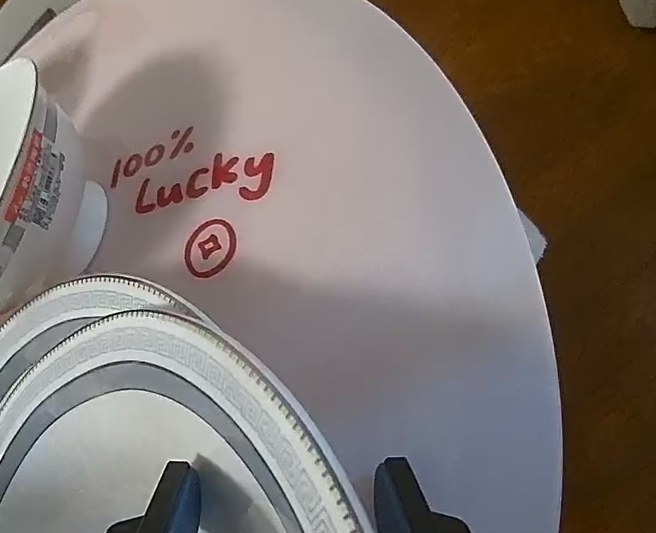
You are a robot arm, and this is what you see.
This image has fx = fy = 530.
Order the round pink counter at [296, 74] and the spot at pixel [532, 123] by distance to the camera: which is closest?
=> the round pink counter at [296, 74]
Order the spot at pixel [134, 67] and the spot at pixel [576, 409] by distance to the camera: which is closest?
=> the spot at pixel [134, 67]
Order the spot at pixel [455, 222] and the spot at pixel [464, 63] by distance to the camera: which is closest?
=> the spot at pixel [455, 222]
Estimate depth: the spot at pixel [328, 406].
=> approx. 13.6 cm
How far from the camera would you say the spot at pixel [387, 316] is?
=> approx. 13.8 cm
